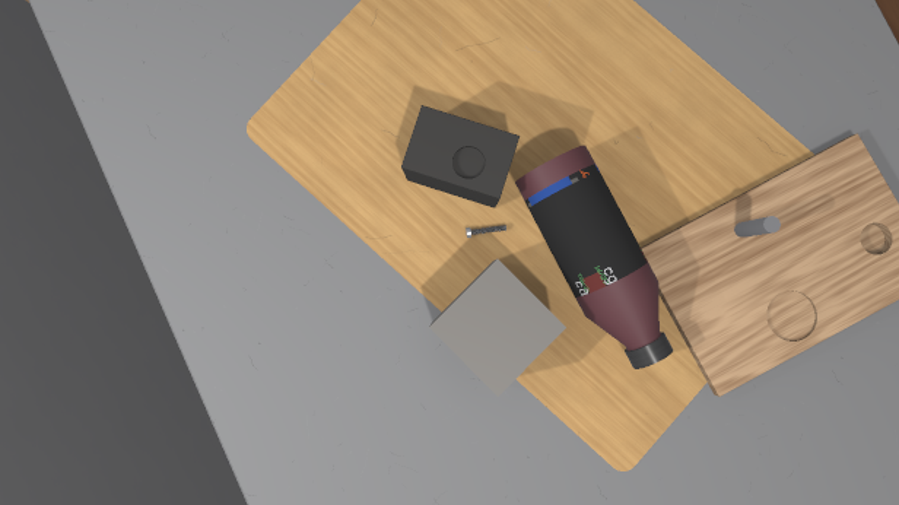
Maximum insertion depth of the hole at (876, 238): 1 centimetre
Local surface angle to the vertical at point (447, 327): 90 degrees
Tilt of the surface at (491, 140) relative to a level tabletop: 0 degrees
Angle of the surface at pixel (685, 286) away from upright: 90 degrees
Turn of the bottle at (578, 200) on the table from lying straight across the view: 63 degrees
